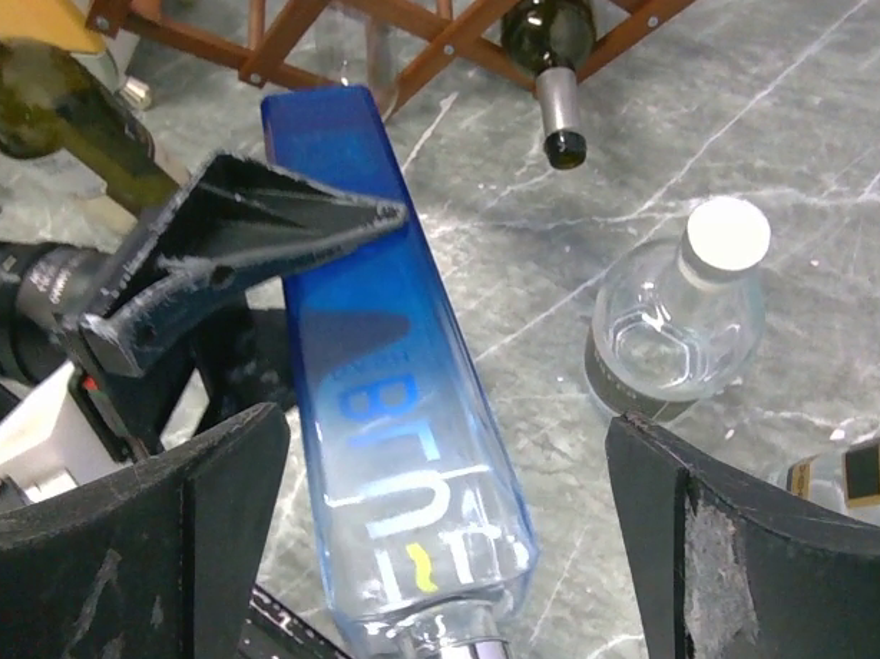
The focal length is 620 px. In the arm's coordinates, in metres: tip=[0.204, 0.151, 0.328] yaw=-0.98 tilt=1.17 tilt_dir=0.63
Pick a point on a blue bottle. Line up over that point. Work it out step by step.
Blue bottle: at (420, 512)
Spot straight below the gripper: (470, 446)
Error right in the picture ≈ -0.014 m
Error up in the picture ≈ -0.021 m
Picture right, in the arm's axes = (cos(yaw), sin(yaw)) = (cos(-0.98), sin(-0.98)) = (0.557, -0.830)
Picture up, in the arm's axes = (-sin(yaw), cos(yaw)) = (0.830, 0.557)
Move = error right × picture right + error up × picture up = -0.014 × (0.557, -0.830) + (-0.021) × (0.830, 0.557) = (-0.025, 0.000) m
New position = tip + move = (0.204, 0.151) + (-0.025, 0.000) = (0.179, 0.151) m
Length of the move = √((-0.025)² + 0.000²) = 0.025 m
Lined up already (within 0.02 m)? 0.025 ≥ 0.02, so no
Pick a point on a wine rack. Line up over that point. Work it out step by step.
Wine rack: at (449, 32)
Spot straight below the gripper: (470, 446)
Error right in the picture ≈ -0.035 m
Error up in the picture ≈ 0.325 m
Picture right, in the arm's axes = (cos(yaw), sin(yaw)) = (cos(-0.98), sin(-0.98)) = (0.557, -0.830)
Picture up, in the arm's axes = (-sin(yaw), cos(yaw)) = (0.830, 0.557)
Move = error right × picture right + error up × picture up = -0.035 × (0.557, -0.830) + 0.325 × (0.830, 0.557) = (0.250, 0.210) m
New position = tip + move = (0.204, 0.151) + (0.250, 0.210) = (0.454, 0.361) m
Length of the move = √(0.250² + 0.210²) = 0.326 m
Lined up already (within 0.02 m)? 0.326 ≥ 0.02, so no
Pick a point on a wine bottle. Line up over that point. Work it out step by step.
Wine bottle: at (43, 113)
Spot straight below the gripper: (470, 446)
Error right in the picture ≈ -0.260 m
Error up in the picture ≈ 0.206 m
Picture right, in the arm's axes = (cos(yaw), sin(yaw)) = (cos(-0.98), sin(-0.98)) = (0.557, -0.830)
Picture up, in the arm's axes = (-sin(yaw), cos(yaw)) = (0.830, 0.557)
Move = error right × picture right + error up × picture up = -0.260 × (0.557, -0.830) + 0.206 × (0.830, 0.557) = (0.026, 0.331) m
New position = tip + move = (0.204, 0.151) + (0.026, 0.331) = (0.230, 0.482) m
Length of the move = √(0.026² + 0.331²) = 0.332 m
Lined up already (within 0.02 m)? 0.332 ≥ 0.02, so no
